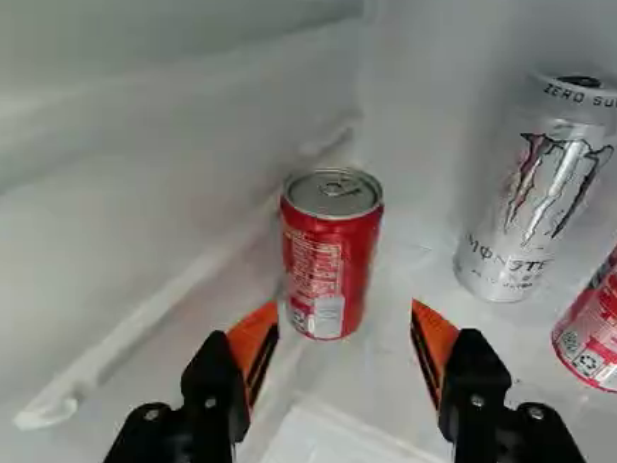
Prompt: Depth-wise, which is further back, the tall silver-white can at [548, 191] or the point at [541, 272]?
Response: The point at [541, 272]

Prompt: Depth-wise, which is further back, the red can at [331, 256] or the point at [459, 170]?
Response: The point at [459, 170]

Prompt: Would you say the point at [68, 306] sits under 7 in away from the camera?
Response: Yes

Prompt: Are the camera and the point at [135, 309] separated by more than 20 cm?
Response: No

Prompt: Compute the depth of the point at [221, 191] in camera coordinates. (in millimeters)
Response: 165 mm

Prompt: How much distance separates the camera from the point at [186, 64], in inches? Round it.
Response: 5 in

